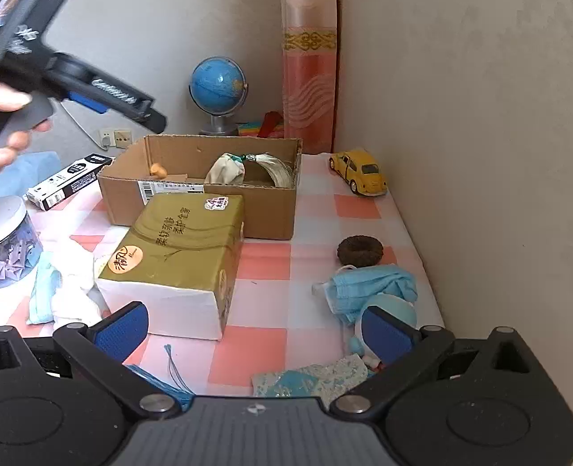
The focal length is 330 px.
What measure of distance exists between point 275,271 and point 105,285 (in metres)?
0.158

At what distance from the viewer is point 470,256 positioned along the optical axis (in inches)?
9.61

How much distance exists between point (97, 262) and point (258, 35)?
1135 mm

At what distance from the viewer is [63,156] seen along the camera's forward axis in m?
1.360

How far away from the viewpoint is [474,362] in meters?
0.066

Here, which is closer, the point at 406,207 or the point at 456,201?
the point at 456,201

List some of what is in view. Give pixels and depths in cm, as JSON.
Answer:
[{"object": "blue face mask", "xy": [369, 285], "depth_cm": 26.2}, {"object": "open cardboard box", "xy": [268, 210], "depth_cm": 33.3}, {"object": "black-and-white carton", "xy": [67, 183], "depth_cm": 43.2}, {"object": "pale tassel", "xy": [276, 167], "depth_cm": 42.6}, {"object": "cream drawstring pouch", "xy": [225, 169], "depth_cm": 37.4}, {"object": "yellow toy car", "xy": [358, 172], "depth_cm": 43.9}]

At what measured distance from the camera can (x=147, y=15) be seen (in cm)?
102.7

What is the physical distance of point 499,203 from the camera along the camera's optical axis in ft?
0.671

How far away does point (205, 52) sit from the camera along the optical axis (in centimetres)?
114.2

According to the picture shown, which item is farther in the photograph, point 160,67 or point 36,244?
point 160,67

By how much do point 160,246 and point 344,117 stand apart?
67.2 centimetres

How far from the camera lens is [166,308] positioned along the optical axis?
227 millimetres

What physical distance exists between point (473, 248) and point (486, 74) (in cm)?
13.8

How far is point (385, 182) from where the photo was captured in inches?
17.45

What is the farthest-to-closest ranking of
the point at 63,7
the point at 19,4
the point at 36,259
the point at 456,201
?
1. the point at 63,7
2. the point at 36,259
3. the point at 456,201
4. the point at 19,4

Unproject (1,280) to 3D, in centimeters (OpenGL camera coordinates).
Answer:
(-31.9, -5.5, -26.9)

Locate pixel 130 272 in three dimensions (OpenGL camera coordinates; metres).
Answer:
(-0.114, -0.029, -0.224)
